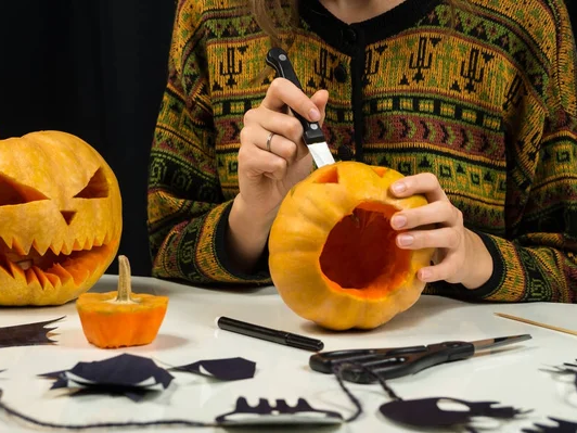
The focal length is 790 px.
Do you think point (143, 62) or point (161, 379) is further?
point (143, 62)

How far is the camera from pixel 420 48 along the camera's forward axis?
1313 mm

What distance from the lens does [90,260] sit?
1122mm

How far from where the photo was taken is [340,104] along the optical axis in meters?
1.33

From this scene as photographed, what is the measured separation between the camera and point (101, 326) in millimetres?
833

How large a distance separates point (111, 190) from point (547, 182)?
716 mm

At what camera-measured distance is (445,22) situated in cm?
131

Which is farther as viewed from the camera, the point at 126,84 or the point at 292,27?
the point at 126,84

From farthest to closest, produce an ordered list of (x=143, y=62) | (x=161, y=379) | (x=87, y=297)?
1. (x=143, y=62)
2. (x=87, y=297)
3. (x=161, y=379)

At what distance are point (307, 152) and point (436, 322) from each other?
11.1 inches

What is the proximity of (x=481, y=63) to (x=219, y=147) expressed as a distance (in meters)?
0.47

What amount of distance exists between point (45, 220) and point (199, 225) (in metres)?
0.31

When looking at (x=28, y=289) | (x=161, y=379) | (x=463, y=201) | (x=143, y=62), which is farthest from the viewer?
(x=143, y=62)

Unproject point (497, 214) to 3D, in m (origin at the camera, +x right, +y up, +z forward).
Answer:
(0.35, 0.00, 1.33)

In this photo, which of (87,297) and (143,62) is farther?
(143,62)

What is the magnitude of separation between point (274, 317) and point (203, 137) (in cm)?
53

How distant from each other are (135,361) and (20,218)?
0.41 metres

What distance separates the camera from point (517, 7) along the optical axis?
1335mm

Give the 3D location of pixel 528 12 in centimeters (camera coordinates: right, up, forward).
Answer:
(40, 34, 133)

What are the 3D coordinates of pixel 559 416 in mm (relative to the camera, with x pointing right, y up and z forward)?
(219, -161, 641)

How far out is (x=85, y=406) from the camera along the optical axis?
0.64 metres

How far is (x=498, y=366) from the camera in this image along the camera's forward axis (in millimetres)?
785

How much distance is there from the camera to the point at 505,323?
100cm
